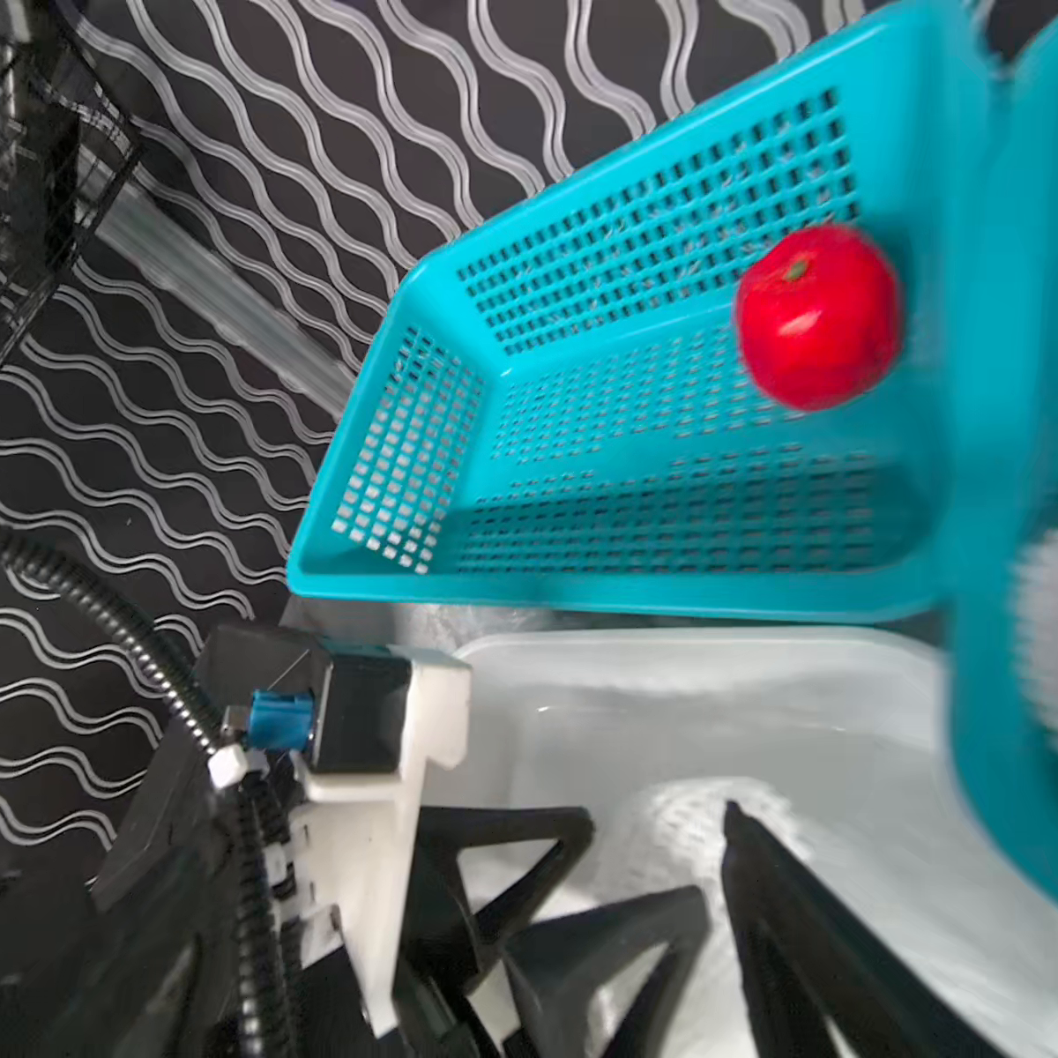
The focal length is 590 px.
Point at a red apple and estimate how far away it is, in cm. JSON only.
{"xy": [821, 292], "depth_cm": 26.3}
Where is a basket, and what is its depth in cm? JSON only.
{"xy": [562, 457], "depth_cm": 41.5}
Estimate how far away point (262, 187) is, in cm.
48.4
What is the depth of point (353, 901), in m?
0.17
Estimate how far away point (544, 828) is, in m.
0.21
